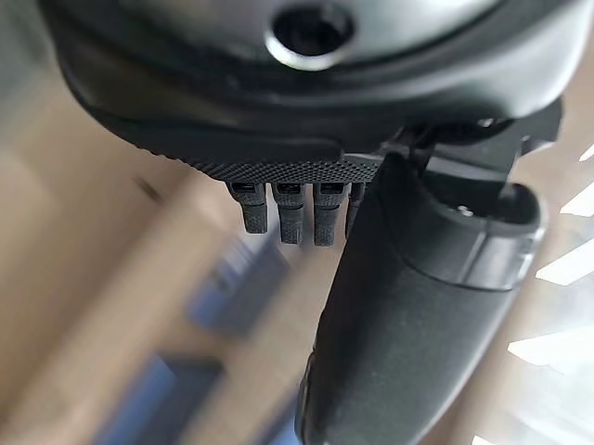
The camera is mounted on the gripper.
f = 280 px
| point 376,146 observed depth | 6 cm |
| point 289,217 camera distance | 18 cm |
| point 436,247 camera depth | 5 cm |
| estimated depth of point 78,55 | 4 cm |
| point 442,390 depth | 6 cm |
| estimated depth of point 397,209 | 5 cm |
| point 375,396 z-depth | 7 cm |
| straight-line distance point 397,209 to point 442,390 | 4 cm |
